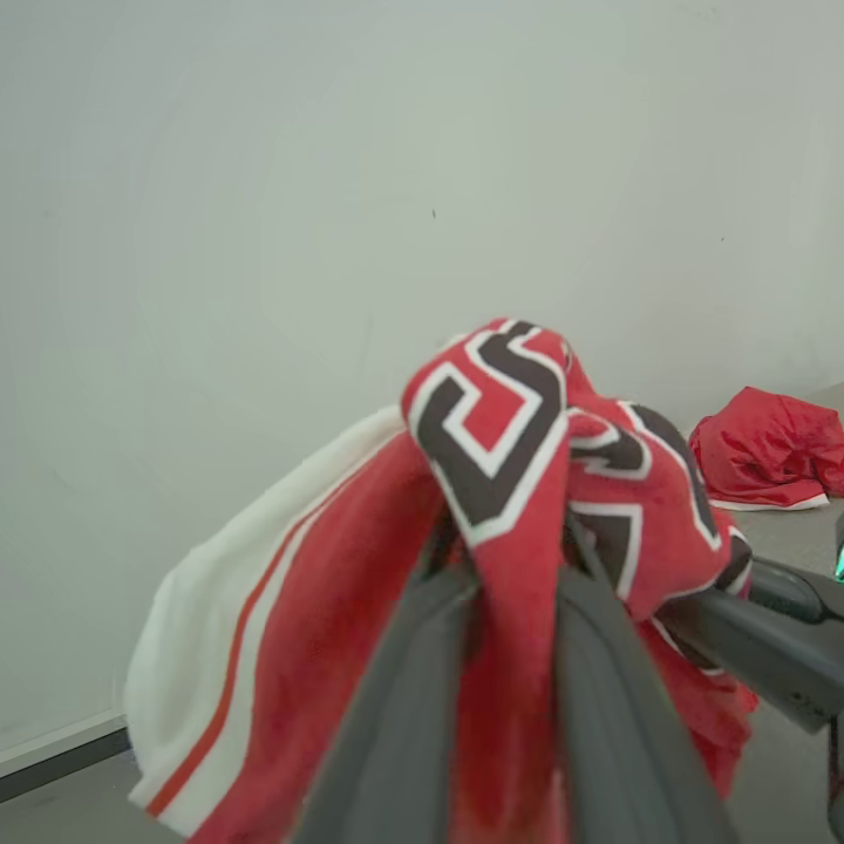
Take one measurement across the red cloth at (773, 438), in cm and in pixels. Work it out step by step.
True size ≈ 11.1 cm
Opposite edges: (766, 392), (785, 506)
Size in the image = √((785 - 766)² + (506 - 392)²) = 116 px
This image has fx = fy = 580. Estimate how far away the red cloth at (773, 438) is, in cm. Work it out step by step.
Depth = focal length · true size / size in the image = 580 · 11.1 / 116 = 55.5 cm
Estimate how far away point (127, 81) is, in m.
0.45
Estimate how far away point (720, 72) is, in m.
0.82
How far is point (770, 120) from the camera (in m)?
0.92
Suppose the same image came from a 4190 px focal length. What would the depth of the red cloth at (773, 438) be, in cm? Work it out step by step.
Depth = focal length · true size / size in the image = 4190 · 11.1 / 116 = 400.9 cm
